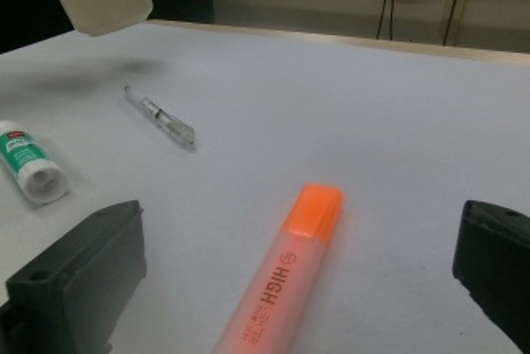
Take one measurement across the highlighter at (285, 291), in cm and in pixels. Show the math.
Real span: about 2.4 cm
Opposite edges: (255, 277), (307, 302)
Span in the image = sqrt((307 - 255)^2 + (302 - 277)^2) = 58 px
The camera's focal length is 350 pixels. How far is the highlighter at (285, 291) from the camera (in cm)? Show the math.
Distance = focal length * real span / span in the image = 350 * 2.4 / 58 = 14.5 cm
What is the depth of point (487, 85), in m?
0.306
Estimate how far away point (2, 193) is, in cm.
23.4
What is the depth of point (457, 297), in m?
0.151
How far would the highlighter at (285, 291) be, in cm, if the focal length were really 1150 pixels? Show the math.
Distance = focal length * real span / span in the image = 1150 * 2.4 / 58 = 47.6 cm
